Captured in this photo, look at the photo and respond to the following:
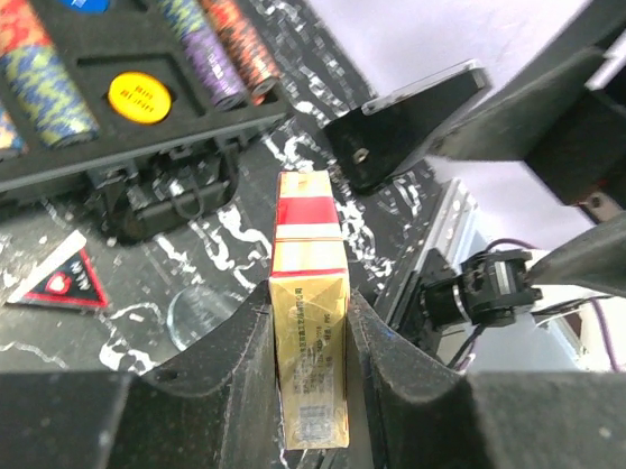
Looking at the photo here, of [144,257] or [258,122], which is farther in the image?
[258,122]

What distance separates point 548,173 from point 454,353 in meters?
0.433

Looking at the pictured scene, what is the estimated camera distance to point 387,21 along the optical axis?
673mm

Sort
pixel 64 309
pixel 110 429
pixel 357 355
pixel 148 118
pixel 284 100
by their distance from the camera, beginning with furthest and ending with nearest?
1. pixel 284 100
2. pixel 148 118
3. pixel 64 309
4. pixel 357 355
5. pixel 110 429

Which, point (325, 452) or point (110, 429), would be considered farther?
point (325, 452)

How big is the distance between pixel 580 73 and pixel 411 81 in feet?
1.760

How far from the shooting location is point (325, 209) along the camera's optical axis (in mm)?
150

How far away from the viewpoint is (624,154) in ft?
0.672

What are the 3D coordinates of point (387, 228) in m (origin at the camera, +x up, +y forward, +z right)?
(0.009, 0.614, 0.104)

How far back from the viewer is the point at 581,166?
21.9 cm

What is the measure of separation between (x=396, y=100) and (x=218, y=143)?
24.3 cm

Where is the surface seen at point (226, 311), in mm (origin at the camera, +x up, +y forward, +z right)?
(-71, 403, -80)

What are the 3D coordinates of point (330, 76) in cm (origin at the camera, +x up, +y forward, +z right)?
(23.3, 65.3, 2.6)

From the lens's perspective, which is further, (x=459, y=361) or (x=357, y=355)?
(x=459, y=361)

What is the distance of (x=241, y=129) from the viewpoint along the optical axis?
0.425m

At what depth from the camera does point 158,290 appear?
14.53 inches

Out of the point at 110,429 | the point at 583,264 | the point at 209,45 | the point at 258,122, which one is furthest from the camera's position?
the point at 258,122

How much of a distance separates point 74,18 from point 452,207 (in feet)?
2.004

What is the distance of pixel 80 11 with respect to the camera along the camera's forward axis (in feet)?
1.211

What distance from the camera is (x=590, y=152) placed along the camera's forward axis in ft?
0.707

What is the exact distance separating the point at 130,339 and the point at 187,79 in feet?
0.762

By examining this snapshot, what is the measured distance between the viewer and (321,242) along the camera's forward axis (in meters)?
0.128

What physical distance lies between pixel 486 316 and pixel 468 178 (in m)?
0.348
